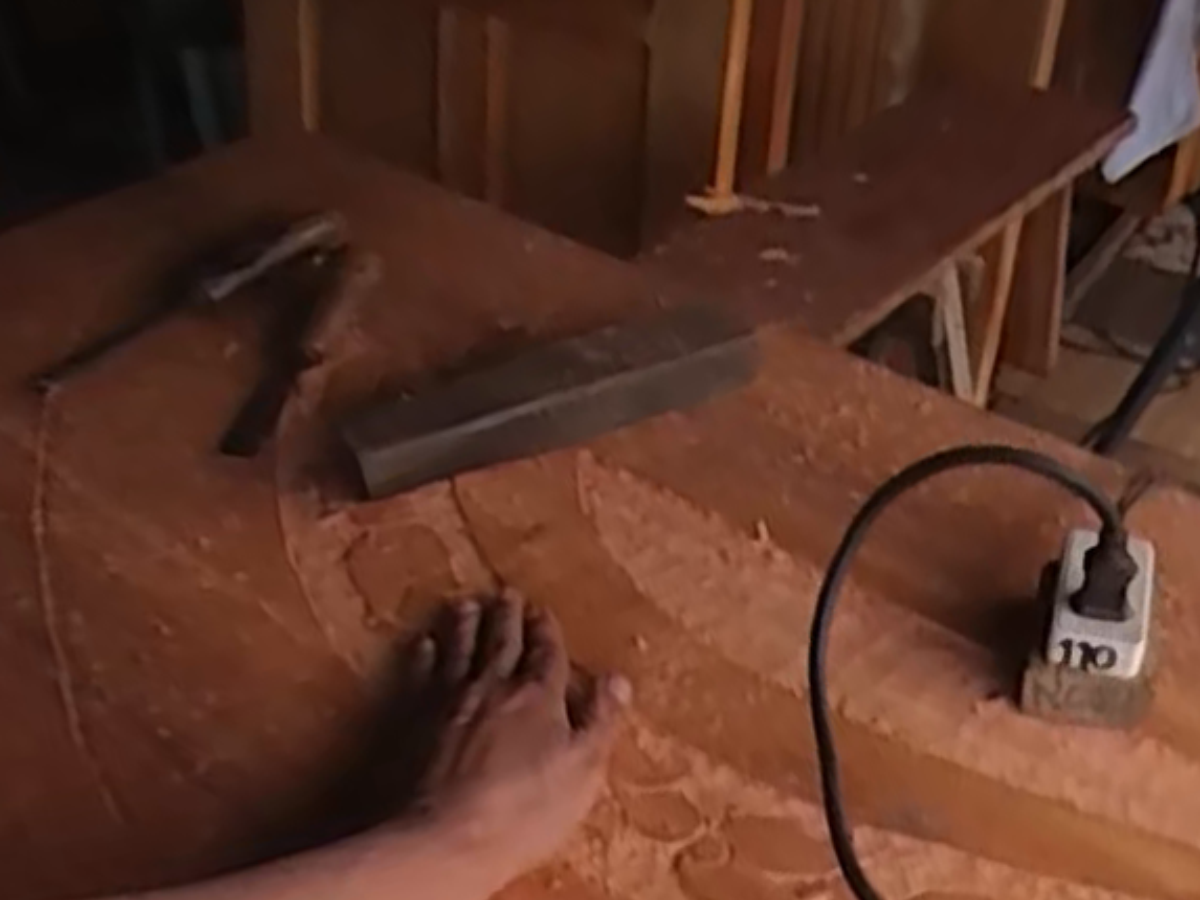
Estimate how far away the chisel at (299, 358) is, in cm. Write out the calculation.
Endpoints: (376, 254), (228, 456)
Real size ≈ 16.3 cm
Apparent size = √((376 − 228)² + (456 − 254)²) = 250 px
Focal length ≈ 1420 px
Distance = focal length × real size ÷ apparent size = 1420 × 16.3 ÷ 250 = 92.6 cm
